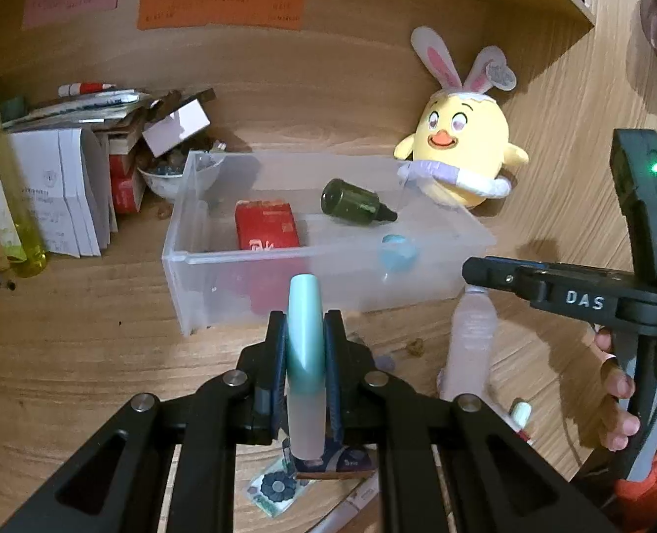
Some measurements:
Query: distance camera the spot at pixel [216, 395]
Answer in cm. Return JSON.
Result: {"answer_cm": 7.0}
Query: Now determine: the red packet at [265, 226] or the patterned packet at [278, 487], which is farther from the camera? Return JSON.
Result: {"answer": "red packet"}
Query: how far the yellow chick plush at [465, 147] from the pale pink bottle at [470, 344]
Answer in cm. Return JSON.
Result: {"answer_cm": 28.2}
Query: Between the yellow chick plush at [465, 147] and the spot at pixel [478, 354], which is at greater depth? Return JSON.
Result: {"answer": "yellow chick plush at [465, 147]"}
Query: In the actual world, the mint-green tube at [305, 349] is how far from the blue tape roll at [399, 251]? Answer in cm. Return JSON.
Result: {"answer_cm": 12.6}
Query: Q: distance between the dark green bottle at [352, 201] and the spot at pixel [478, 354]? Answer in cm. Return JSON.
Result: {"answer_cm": 20.0}
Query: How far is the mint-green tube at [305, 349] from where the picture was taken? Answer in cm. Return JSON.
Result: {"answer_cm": 10.0}
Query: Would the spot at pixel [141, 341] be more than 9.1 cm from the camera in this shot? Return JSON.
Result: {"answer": true}
